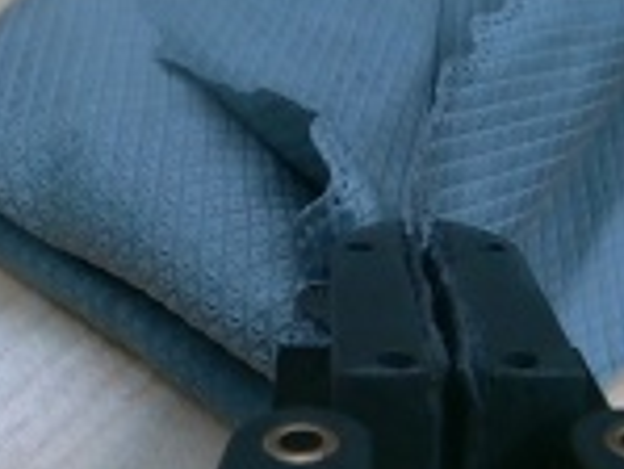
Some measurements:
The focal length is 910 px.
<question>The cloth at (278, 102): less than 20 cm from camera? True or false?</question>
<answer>True.</answer>
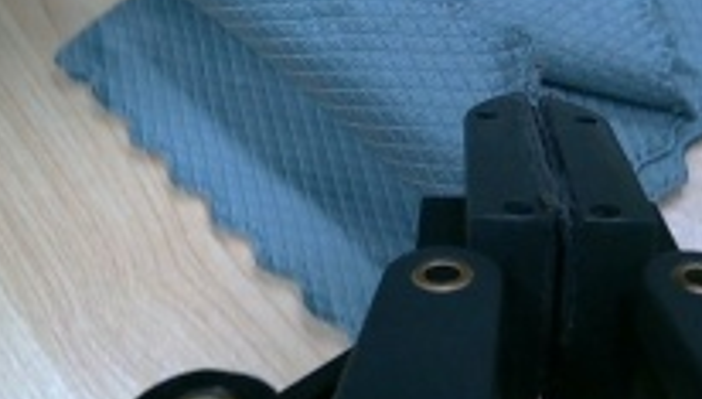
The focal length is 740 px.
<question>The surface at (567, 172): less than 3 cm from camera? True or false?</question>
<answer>False.</answer>
